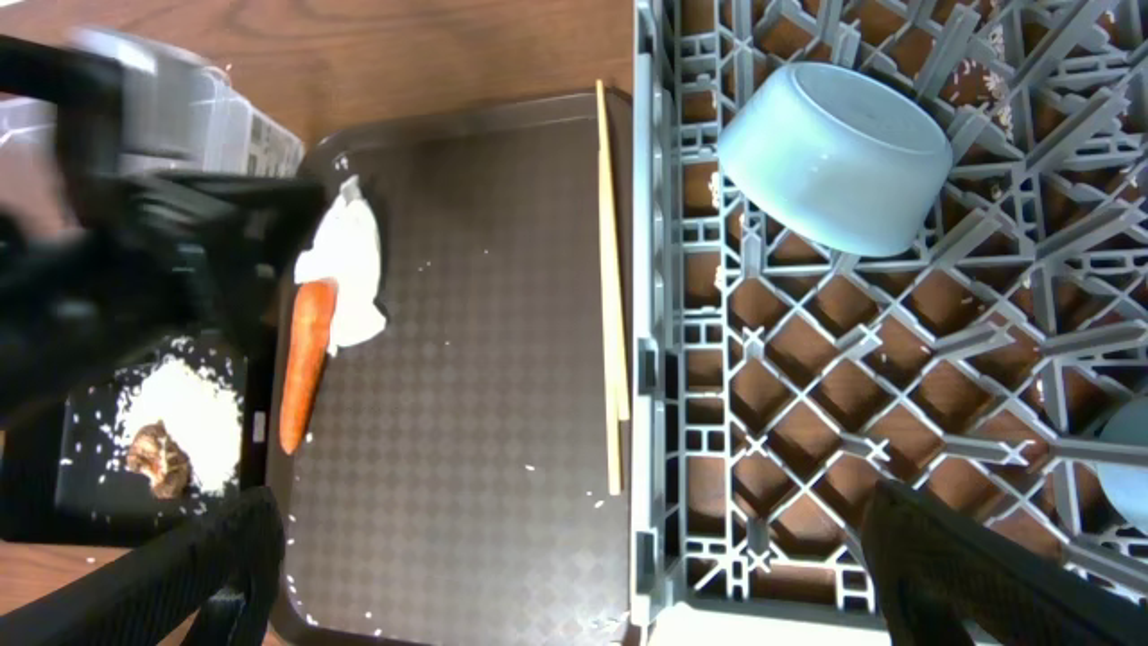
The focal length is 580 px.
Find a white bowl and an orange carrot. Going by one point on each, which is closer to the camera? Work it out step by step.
White bowl: pixel (834, 153), depth ≈ 26.0 cm
Orange carrot: pixel (316, 295), depth ≈ 45.2 cm
Compare the depths: 26.0 < 45.2
Closer to the camera: white bowl
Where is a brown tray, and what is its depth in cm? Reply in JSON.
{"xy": [456, 521], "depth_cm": 41.4}
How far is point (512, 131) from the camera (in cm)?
45.1
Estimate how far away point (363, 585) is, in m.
0.428
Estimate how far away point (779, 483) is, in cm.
35.4
